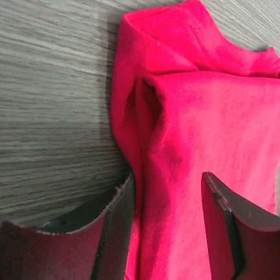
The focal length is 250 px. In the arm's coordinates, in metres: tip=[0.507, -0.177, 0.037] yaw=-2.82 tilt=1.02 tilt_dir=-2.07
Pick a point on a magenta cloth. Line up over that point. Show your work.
Magenta cloth: at (214, 124)
Where the gripper would land: (170, 175)
Error right in the image ≈ 0.041 m
Error up in the image ≈ 0.026 m
Image right, in the arm's axes = (cos(yaw), sin(yaw)) = (cos(-2.82), sin(-2.82)) = (-0.949, -0.316)
Image up, in the arm's axes = (-sin(yaw), cos(yaw)) = (0.316, -0.949)
Move = error right × image right + error up × image up = 0.041 × (-0.949, -0.316) + 0.026 × (0.316, -0.949) = (-0.031, -0.038) m
Goal = tip + move = (0.507, -0.177) + (-0.031, -0.038) = (0.476, -0.215) m
Distance to move = √((-0.031)² + (-0.038)²) = 0.049 m
Lined up before the move (within 0.02 m)? 0.049 ≥ 0.02, so no
